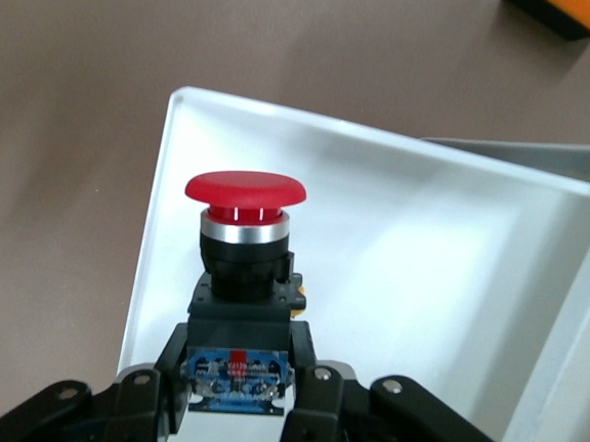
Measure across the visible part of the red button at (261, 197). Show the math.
Real span: about 3.6 cm
Edges: (192, 197), (304, 197)
Apparent span = 304 - 192 = 112 px
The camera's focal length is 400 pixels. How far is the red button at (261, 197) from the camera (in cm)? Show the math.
Distance from the camera = focal length * real span / apparent span = 400 * 3.6 / 112 = 12.9 cm
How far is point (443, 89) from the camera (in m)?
0.351
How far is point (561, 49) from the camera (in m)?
0.340
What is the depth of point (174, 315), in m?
0.230
